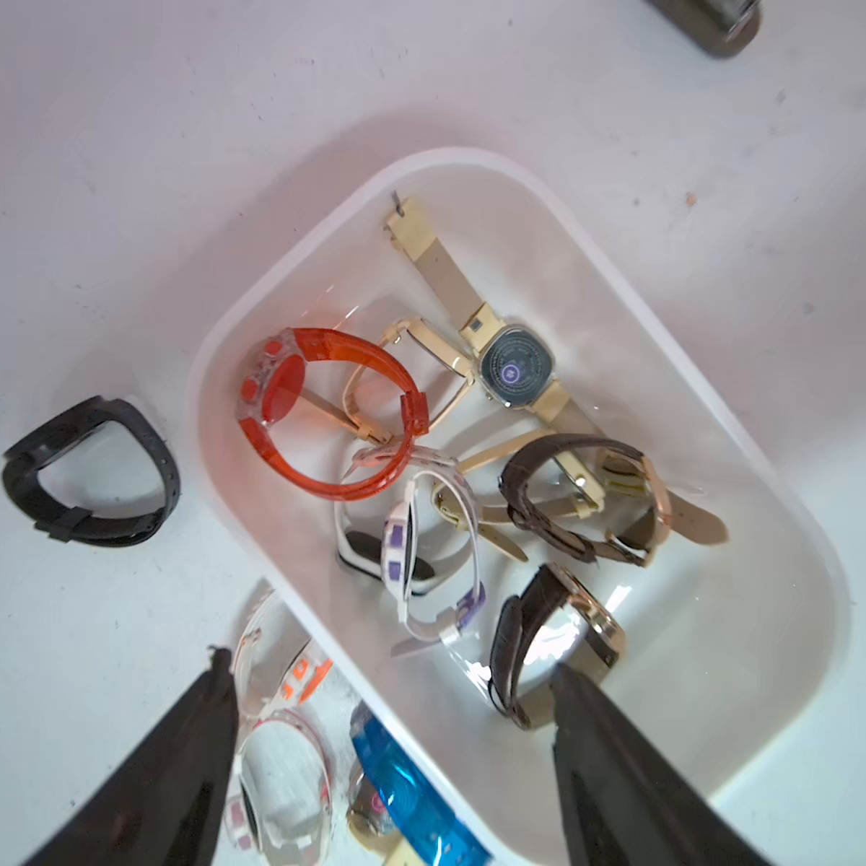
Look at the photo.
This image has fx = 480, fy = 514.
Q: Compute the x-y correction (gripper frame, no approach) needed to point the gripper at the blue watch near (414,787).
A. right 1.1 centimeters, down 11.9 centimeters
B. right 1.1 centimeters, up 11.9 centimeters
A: A
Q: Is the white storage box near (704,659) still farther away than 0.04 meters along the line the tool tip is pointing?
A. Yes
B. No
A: A
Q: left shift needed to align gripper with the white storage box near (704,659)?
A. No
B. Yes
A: A
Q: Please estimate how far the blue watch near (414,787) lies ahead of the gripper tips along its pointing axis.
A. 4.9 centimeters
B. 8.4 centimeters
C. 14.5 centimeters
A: A
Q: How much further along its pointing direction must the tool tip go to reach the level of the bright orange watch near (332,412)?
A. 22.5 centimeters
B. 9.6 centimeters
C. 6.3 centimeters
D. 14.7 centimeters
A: D
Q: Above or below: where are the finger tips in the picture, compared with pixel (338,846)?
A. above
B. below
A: A
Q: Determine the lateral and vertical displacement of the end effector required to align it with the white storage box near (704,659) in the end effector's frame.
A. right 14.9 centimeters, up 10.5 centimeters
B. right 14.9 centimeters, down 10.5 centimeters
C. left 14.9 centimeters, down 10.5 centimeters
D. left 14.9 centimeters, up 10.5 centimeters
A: B
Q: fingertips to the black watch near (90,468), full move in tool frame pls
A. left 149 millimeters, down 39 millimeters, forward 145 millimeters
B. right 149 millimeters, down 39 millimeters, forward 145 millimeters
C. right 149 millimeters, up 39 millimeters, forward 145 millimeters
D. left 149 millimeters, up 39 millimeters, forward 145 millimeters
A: A
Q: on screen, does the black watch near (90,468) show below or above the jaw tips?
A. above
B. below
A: A
